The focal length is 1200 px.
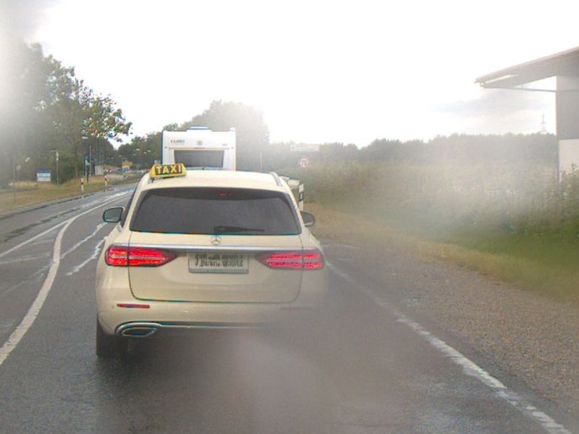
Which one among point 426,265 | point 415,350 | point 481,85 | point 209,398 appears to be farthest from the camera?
point 481,85

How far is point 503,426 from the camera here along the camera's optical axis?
744cm

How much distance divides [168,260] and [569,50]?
2170 inches

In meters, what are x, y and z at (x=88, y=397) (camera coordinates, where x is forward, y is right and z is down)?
(8.21, -1.38, 1.18)

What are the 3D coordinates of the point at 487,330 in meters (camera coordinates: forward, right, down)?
(12.11, 1.95, 1.06)

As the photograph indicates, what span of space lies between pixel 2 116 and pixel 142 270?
66130 mm

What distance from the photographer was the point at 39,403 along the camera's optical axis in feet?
25.2

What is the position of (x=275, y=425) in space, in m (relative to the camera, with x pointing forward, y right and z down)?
(8.56, -0.10, 1.40)

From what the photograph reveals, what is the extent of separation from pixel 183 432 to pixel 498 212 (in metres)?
23.3

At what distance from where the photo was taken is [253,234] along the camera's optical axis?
8.72 metres

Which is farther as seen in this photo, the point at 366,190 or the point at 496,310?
the point at 366,190

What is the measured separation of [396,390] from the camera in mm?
8521

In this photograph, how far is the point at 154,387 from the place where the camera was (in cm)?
841

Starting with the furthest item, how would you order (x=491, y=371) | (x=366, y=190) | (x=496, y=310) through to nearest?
(x=366, y=190) > (x=496, y=310) > (x=491, y=371)

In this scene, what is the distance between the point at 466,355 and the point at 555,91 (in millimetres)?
72440

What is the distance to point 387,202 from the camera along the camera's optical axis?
4827 cm

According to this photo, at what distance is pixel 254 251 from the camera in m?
8.69

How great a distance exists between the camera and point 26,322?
38.2 feet

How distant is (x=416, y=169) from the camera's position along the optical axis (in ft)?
142

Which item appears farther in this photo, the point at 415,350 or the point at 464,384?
the point at 415,350

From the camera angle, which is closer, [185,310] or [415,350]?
[185,310]

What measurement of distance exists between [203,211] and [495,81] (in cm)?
7348

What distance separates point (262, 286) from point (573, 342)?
4.04 m
